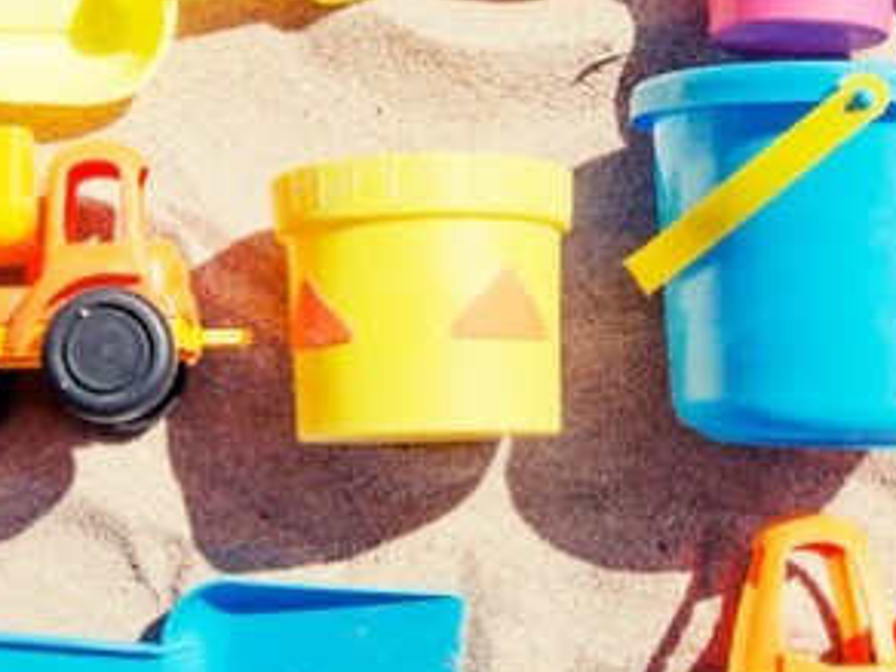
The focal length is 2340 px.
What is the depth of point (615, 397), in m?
0.710
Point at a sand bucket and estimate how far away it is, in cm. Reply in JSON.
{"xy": [836, 250], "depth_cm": 63.7}
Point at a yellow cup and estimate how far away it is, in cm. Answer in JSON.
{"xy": [424, 296], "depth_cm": 63.9}
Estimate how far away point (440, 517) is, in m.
0.707
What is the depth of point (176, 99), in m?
0.719
